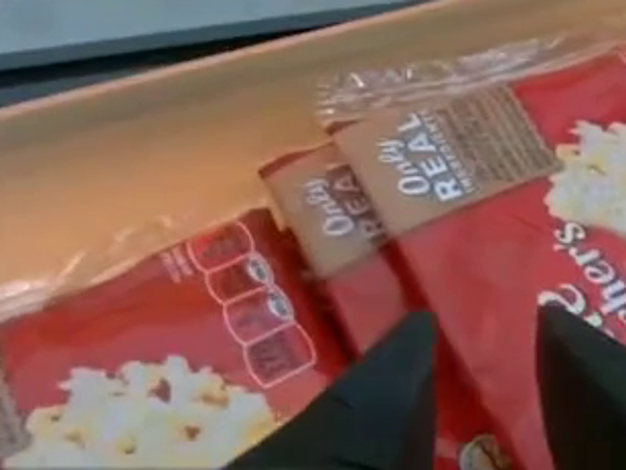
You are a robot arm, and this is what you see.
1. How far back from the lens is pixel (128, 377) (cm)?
Looks like 13.6cm.
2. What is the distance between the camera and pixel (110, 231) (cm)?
It's about 15.1cm away.
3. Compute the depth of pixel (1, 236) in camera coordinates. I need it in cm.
I'd say 14.2cm.
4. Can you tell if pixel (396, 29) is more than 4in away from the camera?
Yes.
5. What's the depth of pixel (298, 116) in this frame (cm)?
The depth is 15.5cm.
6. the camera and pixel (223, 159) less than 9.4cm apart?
No.
